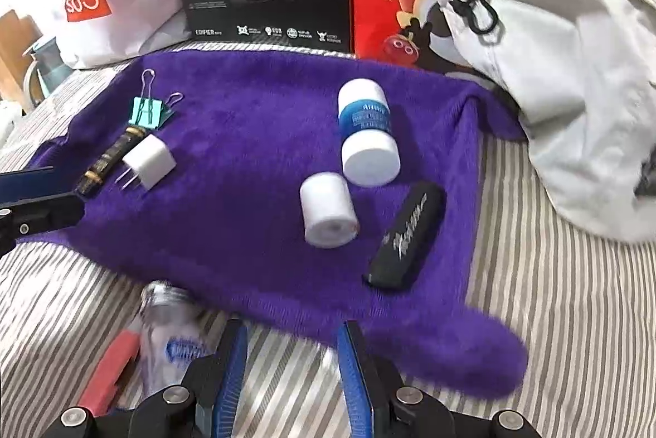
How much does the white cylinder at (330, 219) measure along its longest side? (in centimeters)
roughly 4 centimetres
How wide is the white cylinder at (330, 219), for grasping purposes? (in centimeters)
roughly 3 centimetres
